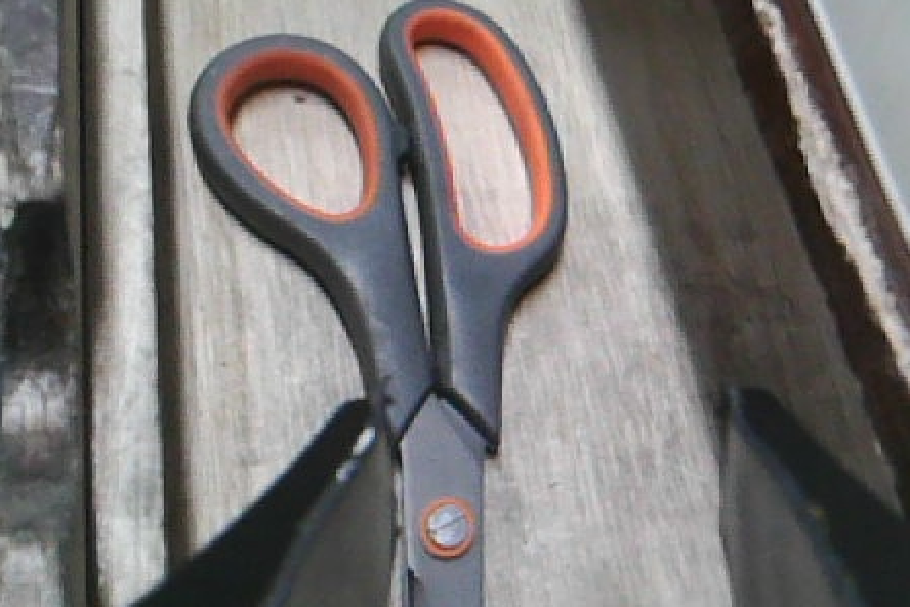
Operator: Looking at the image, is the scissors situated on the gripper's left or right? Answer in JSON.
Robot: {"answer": "left"}
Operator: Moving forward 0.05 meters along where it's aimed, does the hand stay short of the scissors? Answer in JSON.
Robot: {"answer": true}
